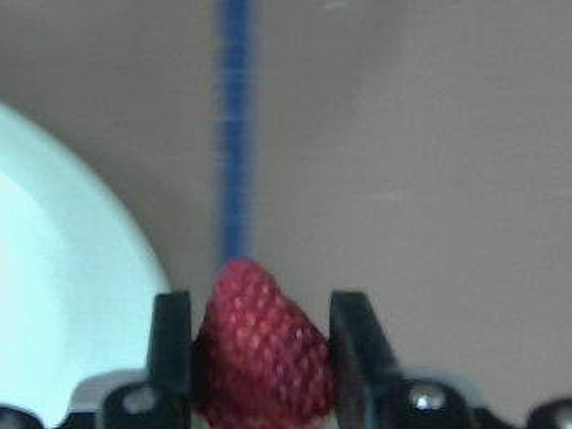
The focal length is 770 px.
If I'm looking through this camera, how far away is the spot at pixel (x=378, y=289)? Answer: Approximately 26.9 centimetres.
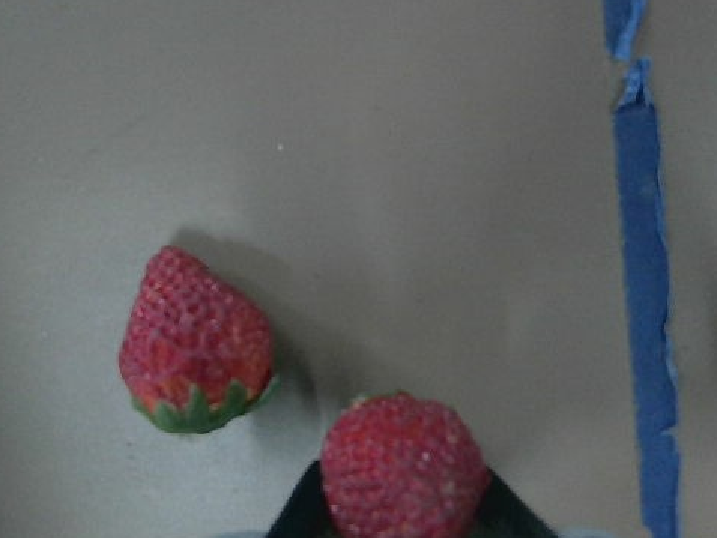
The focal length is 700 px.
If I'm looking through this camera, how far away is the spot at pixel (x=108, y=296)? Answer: Approximately 15.8 centimetres.
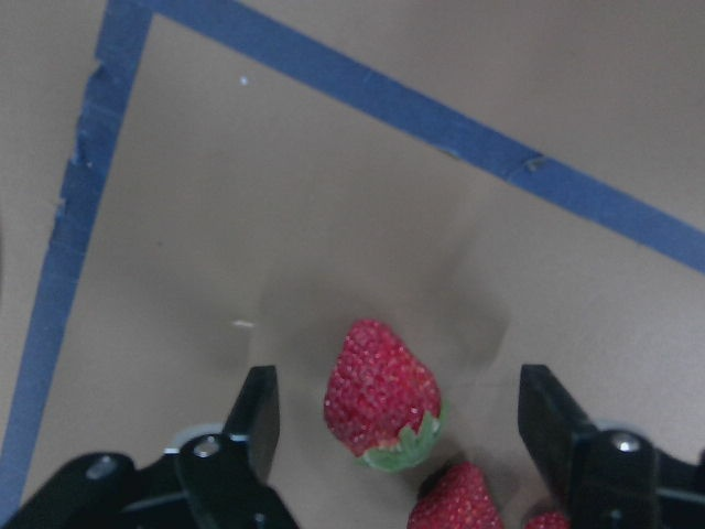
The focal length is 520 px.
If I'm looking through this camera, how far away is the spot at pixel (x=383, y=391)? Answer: Approximately 13.1 centimetres.
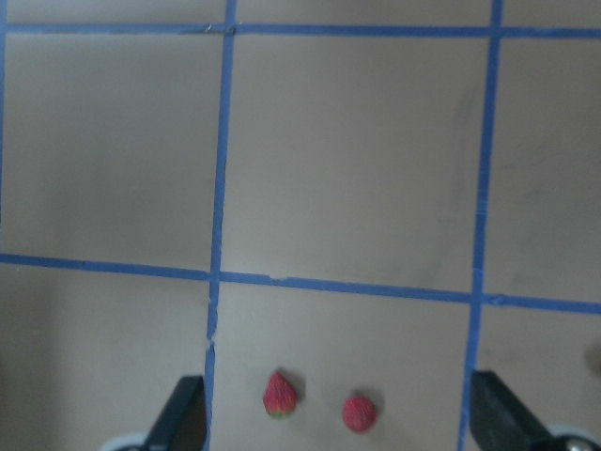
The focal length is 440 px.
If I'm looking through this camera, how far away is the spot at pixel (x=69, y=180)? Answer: Approximately 44.1 centimetres.
